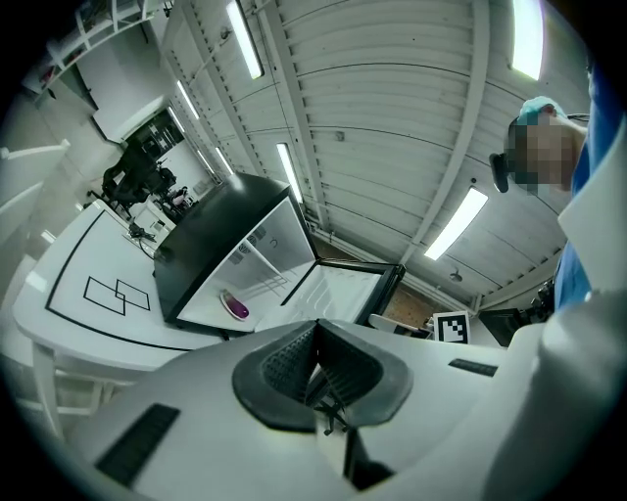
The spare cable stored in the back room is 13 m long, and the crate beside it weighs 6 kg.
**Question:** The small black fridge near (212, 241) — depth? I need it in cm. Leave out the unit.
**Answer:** 32.8

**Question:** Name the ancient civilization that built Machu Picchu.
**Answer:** Machu Picchu was built by the Inca civilization.

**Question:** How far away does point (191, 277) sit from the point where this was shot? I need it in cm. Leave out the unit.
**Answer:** 28.2

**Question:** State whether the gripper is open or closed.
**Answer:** Its fingertips look closed together.

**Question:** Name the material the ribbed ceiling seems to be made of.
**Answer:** Painted metal sheeting, it seems.

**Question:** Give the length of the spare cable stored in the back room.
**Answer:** The spare cable is 13 m long.

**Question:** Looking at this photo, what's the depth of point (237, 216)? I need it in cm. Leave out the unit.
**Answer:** 35.5

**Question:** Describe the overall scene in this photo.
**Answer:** A wide fisheye view shows a large indoor workspace with a ribbed ceiling and bright strip lights. A black fridge-like box with a white interior stands open near the middle, holding a purple item, beside a white table marked with black lines. A person with a blurred face and a blue-green head covering is at the right edge, and dark gripper fingers are in the foreground.

